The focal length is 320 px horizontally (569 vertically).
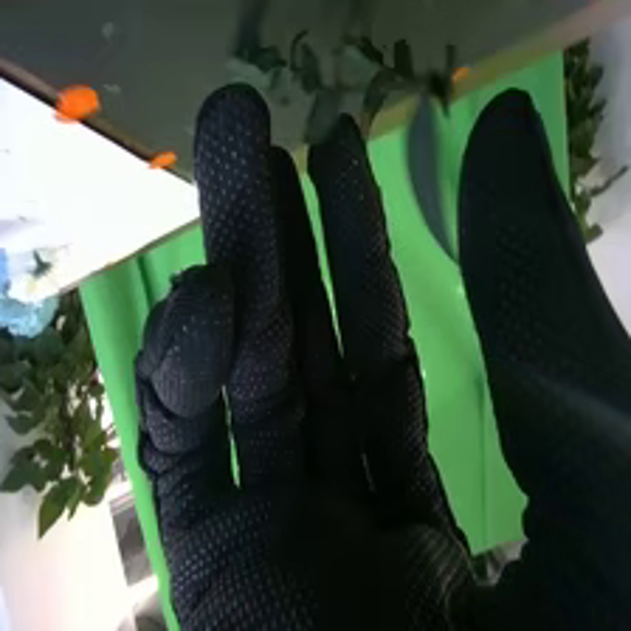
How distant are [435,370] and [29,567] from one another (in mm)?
3222

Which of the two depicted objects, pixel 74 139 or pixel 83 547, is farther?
pixel 83 547

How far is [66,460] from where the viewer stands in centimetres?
276.5

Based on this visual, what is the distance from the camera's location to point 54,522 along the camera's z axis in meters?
2.75

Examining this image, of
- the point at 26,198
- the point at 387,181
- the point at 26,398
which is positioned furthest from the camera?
the point at 26,398

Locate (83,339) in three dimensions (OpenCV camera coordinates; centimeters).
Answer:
(-198.2, 12.3, 265.4)

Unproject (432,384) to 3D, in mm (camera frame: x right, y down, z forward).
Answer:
(465, 164, 1301)

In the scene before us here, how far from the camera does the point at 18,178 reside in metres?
0.17

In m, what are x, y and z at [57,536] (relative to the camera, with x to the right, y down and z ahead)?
(-2.333, 1.123, 2.821)

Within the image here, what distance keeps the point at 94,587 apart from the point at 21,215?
3.95 m

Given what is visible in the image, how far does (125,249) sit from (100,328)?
1114mm

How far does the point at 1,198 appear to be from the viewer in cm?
17.8

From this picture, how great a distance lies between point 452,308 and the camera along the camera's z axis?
132.1cm

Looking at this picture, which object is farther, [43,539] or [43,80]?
[43,539]

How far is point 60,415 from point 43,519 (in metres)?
0.48

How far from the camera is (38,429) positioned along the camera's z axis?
2.65 m

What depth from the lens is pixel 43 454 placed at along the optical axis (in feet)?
8.70

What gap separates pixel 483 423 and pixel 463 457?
0.12 m

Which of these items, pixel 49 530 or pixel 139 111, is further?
pixel 49 530

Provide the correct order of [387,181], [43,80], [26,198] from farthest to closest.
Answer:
[387,181]
[26,198]
[43,80]

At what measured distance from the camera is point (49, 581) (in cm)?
268.3

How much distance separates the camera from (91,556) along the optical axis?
3179mm

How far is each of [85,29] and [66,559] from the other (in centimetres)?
378.1
